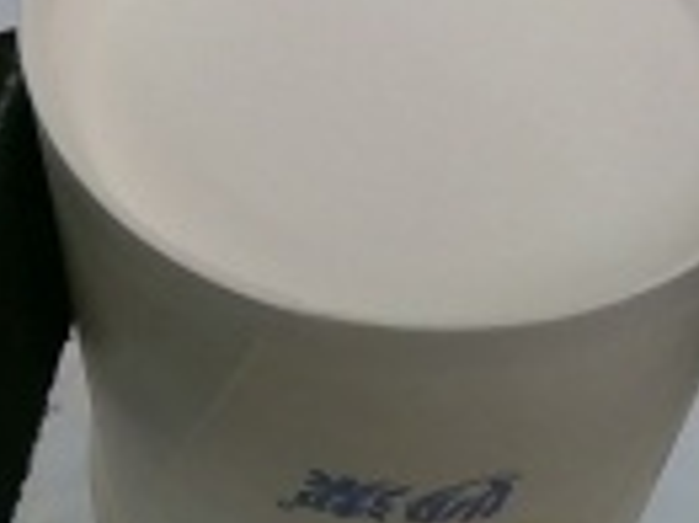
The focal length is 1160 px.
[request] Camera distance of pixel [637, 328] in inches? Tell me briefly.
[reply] Looks like 3.1 inches.
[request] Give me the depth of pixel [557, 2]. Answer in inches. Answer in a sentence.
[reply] I'd say 3.6 inches.
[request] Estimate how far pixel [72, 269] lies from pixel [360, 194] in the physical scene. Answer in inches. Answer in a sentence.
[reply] I'd say 1.0 inches.
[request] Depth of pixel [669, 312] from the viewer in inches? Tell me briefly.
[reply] Depth: 3.1 inches.
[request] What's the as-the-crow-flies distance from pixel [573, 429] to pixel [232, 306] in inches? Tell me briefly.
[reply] Just about 1.1 inches.
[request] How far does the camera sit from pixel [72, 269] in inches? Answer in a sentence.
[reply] I'd say 3.6 inches.
